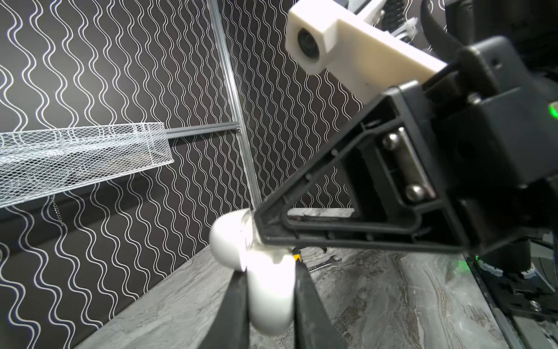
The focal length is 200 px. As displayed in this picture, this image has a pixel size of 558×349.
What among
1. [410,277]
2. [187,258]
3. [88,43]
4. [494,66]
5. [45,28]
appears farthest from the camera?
[187,258]

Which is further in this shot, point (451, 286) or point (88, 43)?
point (88, 43)

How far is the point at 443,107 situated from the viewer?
0.076 m

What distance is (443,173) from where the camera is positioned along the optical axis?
73mm

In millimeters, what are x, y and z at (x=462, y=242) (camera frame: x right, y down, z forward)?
(68, 27, 71)

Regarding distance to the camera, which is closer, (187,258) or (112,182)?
(112,182)

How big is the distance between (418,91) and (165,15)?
93.1 centimetres

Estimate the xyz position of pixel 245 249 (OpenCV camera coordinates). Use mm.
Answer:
(-12, 34, 82)

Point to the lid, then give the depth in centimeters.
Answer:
(230, 241), 8.0 centimeters

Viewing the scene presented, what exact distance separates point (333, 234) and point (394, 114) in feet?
0.176

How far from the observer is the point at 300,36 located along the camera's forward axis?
0.378 ft

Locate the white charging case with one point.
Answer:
[269,304]

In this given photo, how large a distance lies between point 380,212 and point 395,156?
0.032 metres

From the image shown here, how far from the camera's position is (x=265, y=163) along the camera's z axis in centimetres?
96.1

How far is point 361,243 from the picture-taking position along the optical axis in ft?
0.273

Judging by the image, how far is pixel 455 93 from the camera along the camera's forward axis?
0.072m

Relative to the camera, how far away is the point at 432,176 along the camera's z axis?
0.071m

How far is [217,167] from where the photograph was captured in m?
0.849

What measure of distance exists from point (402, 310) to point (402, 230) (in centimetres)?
36.6
